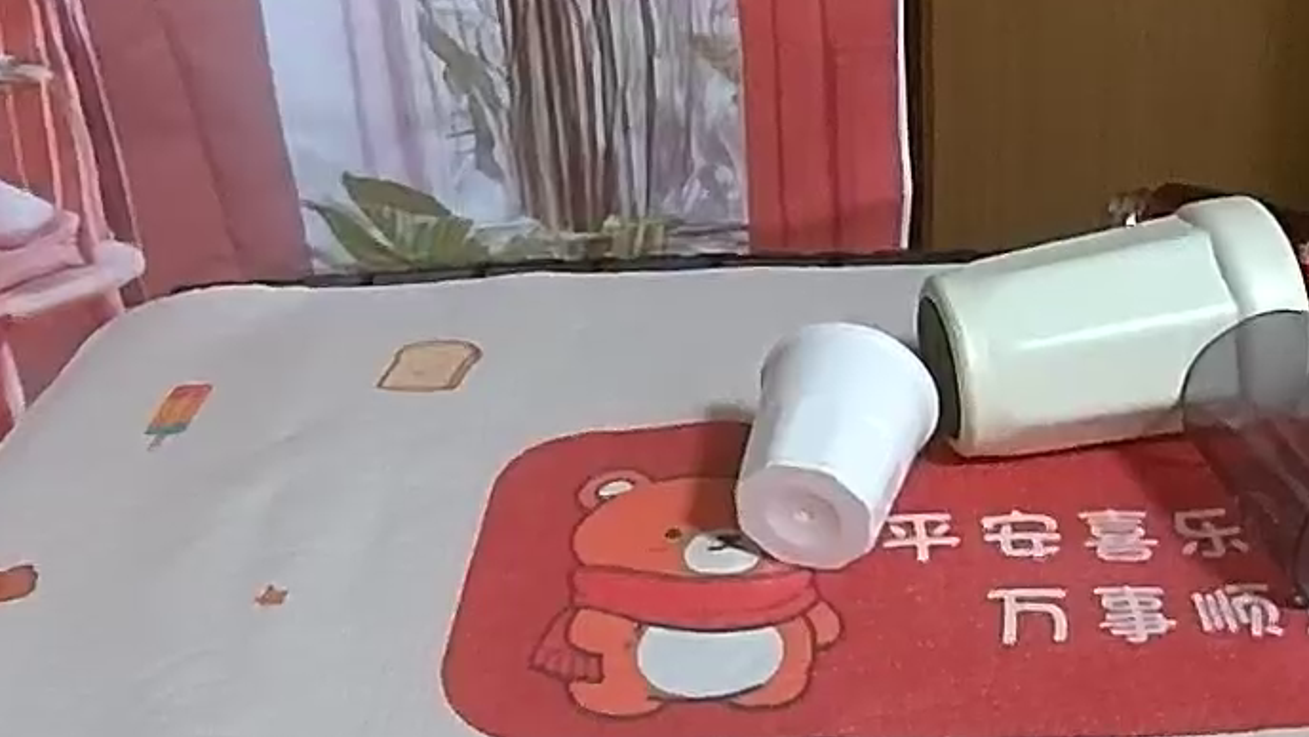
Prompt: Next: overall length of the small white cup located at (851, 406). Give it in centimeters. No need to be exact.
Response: 8

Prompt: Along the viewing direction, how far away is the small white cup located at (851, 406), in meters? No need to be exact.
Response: 0.46

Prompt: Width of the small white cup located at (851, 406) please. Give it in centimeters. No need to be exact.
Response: 5

